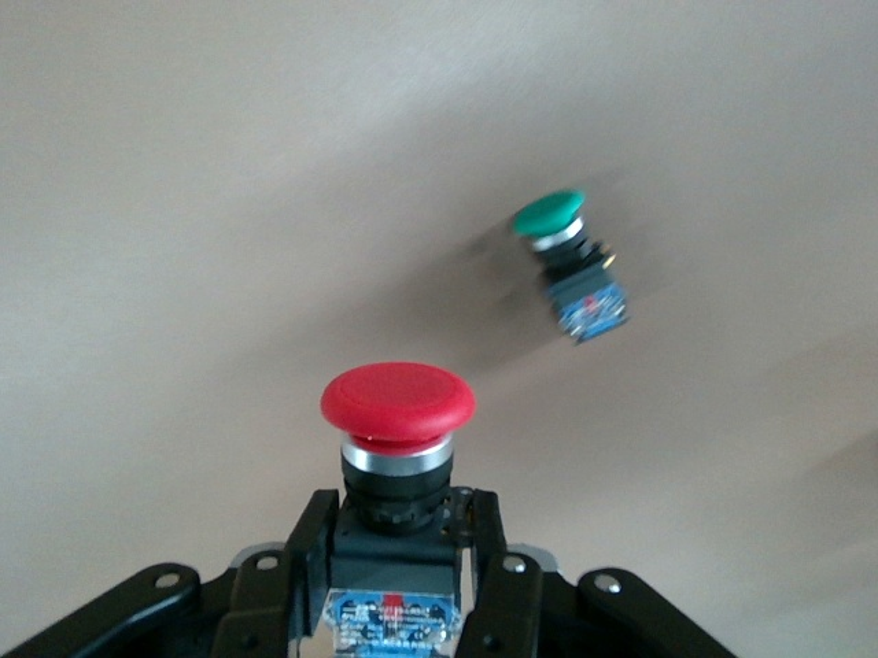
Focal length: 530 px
Q: Give the true size of the green-capped button at pixel (x=546, y=215) along its longest axis. Give it in mm. Digits only.
A: 39
Q: How far should the jaws open to grab the red button at pixel (x=398, y=407), in mm? Digits only.
A: 39
Q: In three-dimensional space, how far apart are the green-capped button at pixel (x=546, y=215) and the red button at pixel (x=398, y=407), in mm? Digits only.
A: 173
